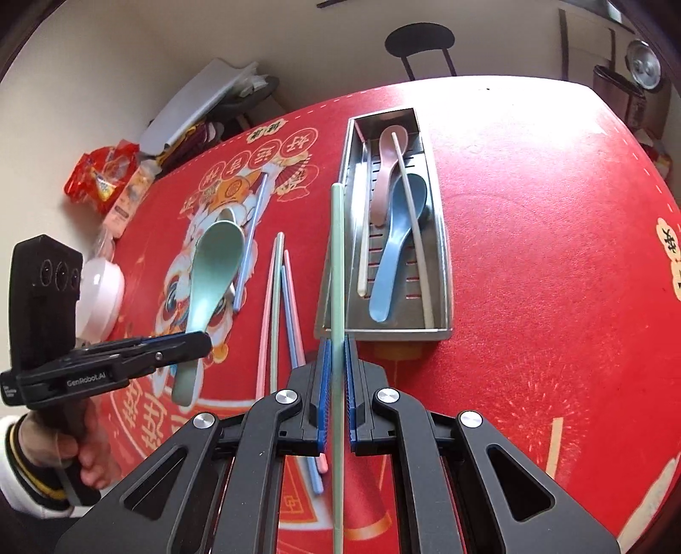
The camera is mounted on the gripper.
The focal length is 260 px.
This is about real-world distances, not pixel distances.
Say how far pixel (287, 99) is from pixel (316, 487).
I'd say 1.383 m.

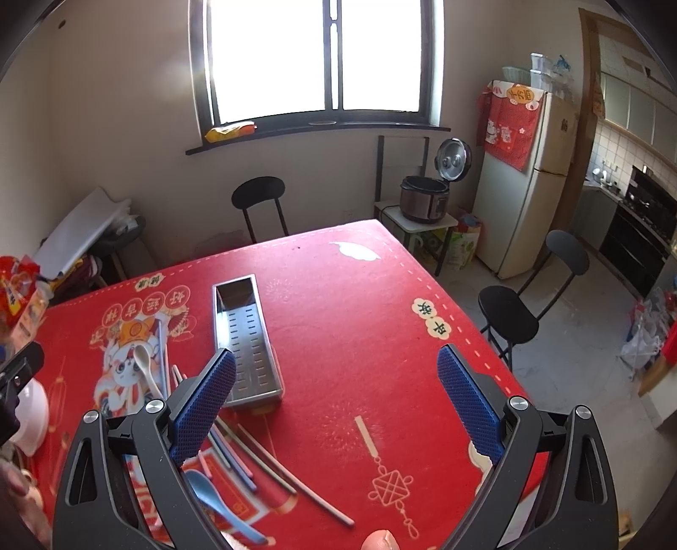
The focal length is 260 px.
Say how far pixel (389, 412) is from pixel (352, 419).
I'd say 0.058 m.

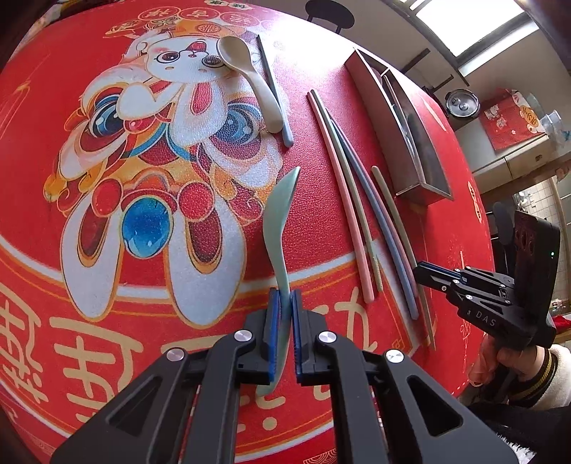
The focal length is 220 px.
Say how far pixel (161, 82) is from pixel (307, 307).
I'd say 0.233 m.

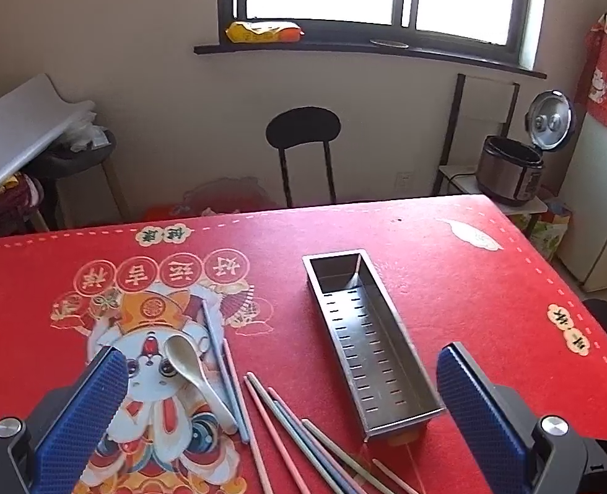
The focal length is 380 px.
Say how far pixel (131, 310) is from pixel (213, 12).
I'd say 1.020 m.

